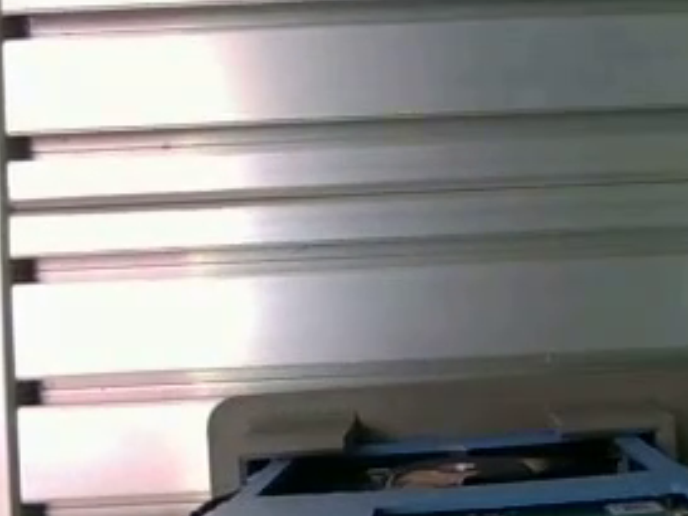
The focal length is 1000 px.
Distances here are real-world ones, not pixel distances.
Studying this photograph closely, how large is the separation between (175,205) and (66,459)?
0.089 m

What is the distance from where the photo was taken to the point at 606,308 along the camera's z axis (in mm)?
316

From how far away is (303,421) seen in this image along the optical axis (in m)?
0.311

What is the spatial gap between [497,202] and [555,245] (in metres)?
0.023

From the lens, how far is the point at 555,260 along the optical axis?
0.319m

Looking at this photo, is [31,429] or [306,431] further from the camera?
[31,429]

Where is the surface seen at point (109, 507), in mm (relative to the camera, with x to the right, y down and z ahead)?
(-75, 81, 331)

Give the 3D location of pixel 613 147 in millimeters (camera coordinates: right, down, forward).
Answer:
(88, -36, 318)

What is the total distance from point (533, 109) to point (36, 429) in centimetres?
19.1

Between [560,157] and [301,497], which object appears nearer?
[301,497]

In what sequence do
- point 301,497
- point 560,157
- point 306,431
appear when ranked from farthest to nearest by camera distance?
1. point 560,157
2. point 306,431
3. point 301,497

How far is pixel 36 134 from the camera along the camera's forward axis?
1.110ft

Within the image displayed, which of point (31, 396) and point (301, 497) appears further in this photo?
point (31, 396)

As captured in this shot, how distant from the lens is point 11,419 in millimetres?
335

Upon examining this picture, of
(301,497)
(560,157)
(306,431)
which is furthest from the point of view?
(560,157)

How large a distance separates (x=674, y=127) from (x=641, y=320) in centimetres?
6.4

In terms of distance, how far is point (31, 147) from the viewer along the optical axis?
338 mm

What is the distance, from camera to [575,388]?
31.3 centimetres

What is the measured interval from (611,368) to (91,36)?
0.200m

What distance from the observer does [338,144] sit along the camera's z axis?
32.7 cm

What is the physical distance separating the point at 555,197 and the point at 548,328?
43 millimetres

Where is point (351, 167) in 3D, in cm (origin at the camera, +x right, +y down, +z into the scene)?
(0.3, -2.9, 32.7)

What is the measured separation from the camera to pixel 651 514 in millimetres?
181
